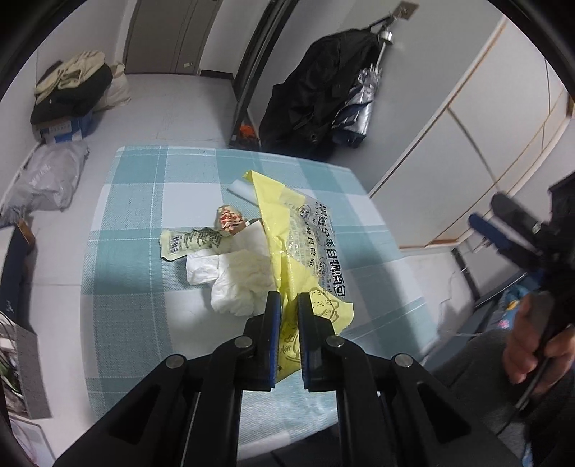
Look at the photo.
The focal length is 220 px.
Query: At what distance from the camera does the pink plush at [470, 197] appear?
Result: I can't tell, because I don't see any pink plush.
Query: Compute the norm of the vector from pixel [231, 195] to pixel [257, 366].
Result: They're about 233 millimetres apart.
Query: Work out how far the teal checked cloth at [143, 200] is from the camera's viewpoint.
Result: The teal checked cloth at [143, 200] sits about 208 millimetres away.
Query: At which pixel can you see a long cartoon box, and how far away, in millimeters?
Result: This image doesn't seem to have a long cartoon box in it.
